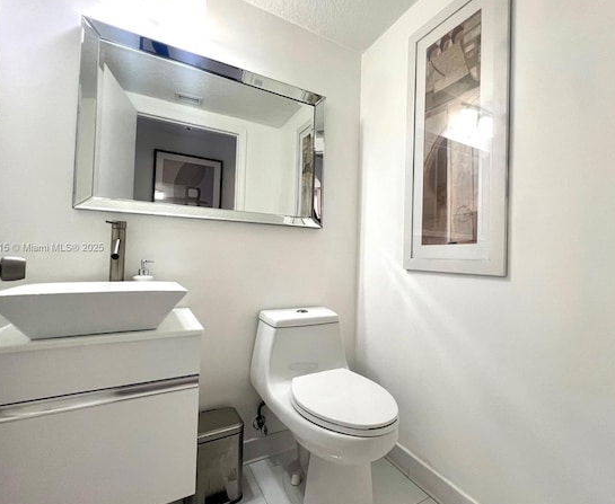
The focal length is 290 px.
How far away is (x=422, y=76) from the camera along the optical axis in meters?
1.30

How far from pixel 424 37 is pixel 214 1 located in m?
0.98

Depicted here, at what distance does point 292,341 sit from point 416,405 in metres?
0.63

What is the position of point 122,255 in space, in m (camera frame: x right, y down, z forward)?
(-0.69, 0.01, 1.11)

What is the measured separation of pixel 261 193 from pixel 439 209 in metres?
0.82

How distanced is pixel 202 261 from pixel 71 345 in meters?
0.57

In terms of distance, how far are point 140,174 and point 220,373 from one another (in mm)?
929

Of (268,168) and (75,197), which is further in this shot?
(268,168)

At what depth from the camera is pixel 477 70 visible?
3.47 ft

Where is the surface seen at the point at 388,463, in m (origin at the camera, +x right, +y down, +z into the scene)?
(0.40, 1.03, 1.39)

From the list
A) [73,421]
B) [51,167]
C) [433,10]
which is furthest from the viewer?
[433,10]

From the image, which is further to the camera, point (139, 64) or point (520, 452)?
point (139, 64)

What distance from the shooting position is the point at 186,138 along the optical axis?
128 cm

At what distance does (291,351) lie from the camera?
4.25ft

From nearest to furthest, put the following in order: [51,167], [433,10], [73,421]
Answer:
[73,421], [51,167], [433,10]

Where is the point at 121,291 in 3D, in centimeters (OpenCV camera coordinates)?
(-51, 11, 82)

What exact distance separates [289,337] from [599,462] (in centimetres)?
104

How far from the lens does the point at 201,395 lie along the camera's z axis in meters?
1.30

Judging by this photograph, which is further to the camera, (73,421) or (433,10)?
(433,10)

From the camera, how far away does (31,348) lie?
2.50 feet

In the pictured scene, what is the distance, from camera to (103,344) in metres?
0.83

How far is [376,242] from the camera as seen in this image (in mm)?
1535

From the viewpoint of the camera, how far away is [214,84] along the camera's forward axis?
4.34 feet
